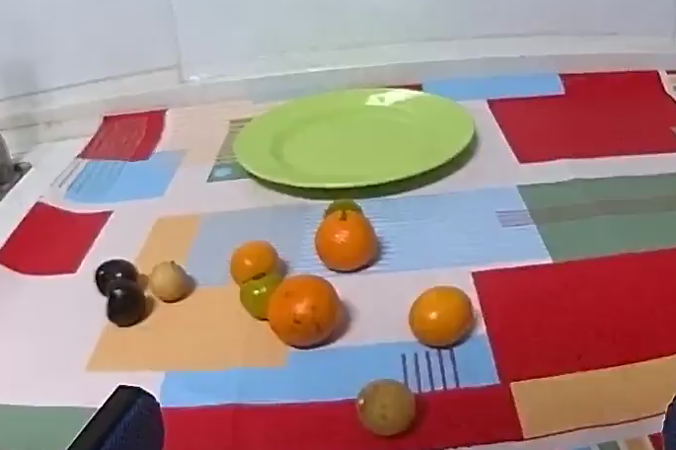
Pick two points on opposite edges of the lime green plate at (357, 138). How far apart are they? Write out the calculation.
Physical size ~ 22.0 cm
Edge pixels: (233, 151), (473, 127)
Apparent size = sqrt((473 - 233)**2 + (151 - 127)**2) = 241 px
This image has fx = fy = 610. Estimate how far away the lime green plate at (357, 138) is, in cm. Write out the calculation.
Distance from the camera = focal length * physical size / apparent size = 610 * 22.0 / 241 = 55.7 cm
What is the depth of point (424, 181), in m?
0.503
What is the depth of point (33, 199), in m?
0.525
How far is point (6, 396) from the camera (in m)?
0.295
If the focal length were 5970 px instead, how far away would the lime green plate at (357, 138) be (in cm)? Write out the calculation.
Distance from the camera = focal length * physical size / apparent size = 5970 * 22.0 / 241 = 545.0 cm
